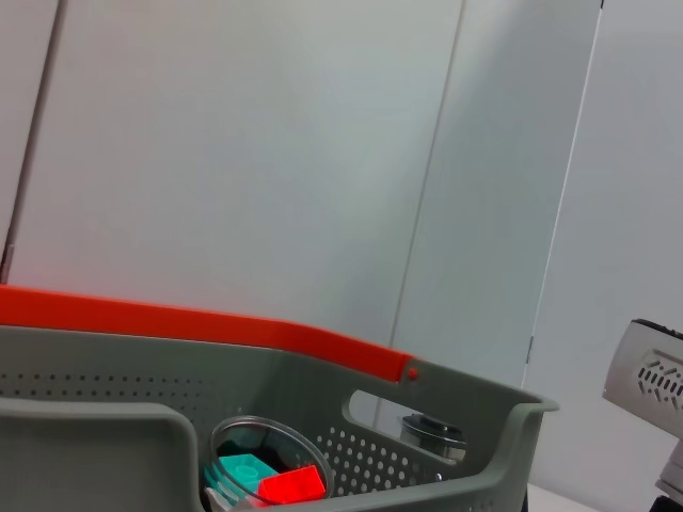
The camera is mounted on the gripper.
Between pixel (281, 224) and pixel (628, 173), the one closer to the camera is pixel (281, 224).
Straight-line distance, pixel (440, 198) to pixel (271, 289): 26 cm.
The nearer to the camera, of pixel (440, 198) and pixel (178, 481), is pixel (178, 481).
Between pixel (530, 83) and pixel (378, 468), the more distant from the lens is pixel (530, 83).
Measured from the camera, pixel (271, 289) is 57 cm away.
